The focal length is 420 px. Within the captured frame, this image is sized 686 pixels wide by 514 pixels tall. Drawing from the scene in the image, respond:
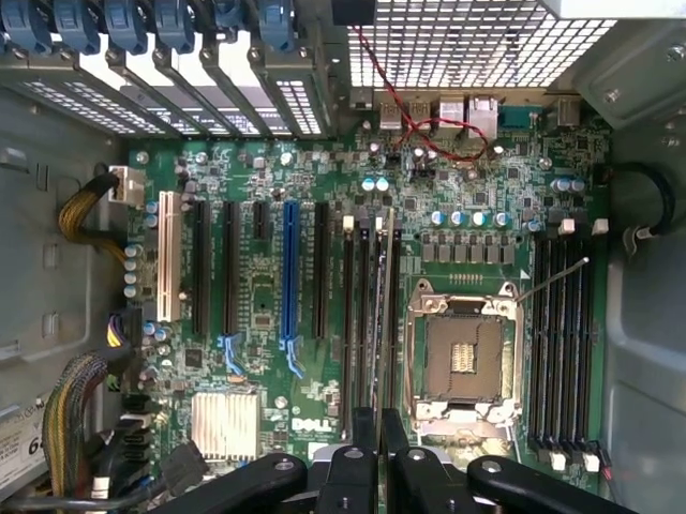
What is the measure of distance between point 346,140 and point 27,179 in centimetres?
18.3

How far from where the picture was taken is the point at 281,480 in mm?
87

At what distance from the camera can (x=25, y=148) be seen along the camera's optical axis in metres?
0.213

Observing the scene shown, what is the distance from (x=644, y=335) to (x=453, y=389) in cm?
11.6

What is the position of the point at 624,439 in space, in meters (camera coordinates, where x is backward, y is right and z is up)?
(-0.253, 0.172, -0.108)

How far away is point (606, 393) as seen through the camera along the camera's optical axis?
0.891ft

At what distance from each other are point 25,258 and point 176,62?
0.130m

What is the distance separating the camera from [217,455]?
0.924 ft

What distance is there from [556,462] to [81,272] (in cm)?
31.8

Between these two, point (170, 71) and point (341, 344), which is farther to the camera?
point (341, 344)

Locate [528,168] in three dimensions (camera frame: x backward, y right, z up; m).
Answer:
(-0.277, 0.123, 0.062)

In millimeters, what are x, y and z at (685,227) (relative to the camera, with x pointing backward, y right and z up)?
(-212, 175, 18)

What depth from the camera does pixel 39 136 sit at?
22.1 cm

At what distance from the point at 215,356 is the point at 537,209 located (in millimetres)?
238

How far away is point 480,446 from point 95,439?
259 millimetres

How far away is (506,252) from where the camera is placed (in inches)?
10.75

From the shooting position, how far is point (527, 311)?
10.96 inches

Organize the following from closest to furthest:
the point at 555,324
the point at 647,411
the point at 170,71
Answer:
the point at 170,71 → the point at 647,411 → the point at 555,324

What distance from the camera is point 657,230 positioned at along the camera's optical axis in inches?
9.05

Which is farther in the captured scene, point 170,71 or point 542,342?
point 542,342

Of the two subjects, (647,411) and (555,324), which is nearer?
(647,411)

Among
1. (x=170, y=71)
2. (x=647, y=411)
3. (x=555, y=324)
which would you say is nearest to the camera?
(x=170, y=71)

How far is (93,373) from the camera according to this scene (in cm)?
21.6
